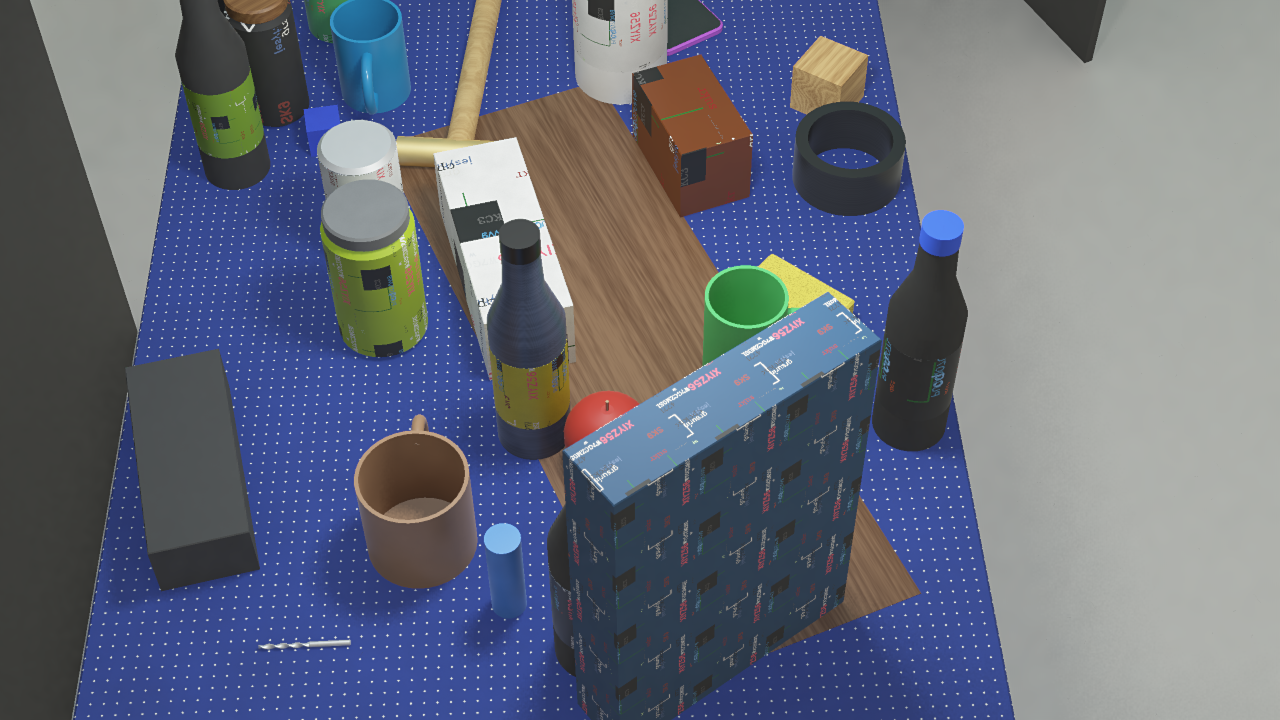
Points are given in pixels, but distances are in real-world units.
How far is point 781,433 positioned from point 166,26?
1.959 m

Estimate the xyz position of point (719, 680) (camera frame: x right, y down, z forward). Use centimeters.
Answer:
(5.8, 23.3, 135.6)

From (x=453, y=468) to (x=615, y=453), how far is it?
0.330 metres

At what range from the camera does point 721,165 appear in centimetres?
163.8

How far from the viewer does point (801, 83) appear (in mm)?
1730

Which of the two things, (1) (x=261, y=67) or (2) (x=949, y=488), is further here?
(1) (x=261, y=67)

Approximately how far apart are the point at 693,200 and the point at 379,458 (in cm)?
40.9

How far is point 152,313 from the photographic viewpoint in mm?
1599

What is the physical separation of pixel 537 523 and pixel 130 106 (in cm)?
153.6

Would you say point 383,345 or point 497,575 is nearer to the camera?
point 497,575

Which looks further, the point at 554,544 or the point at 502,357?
the point at 502,357

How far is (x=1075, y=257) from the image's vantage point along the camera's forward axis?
2546mm

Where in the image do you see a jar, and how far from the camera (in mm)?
[374,267], 1475 mm

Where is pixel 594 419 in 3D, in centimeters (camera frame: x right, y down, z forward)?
(-3.5, 4.6, 144.4)

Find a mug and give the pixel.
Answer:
(371, 55)

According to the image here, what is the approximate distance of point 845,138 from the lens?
1715 millimetres

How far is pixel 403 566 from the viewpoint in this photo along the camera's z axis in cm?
139.9

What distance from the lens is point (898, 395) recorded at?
1.454m

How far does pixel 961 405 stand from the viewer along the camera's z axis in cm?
238.3
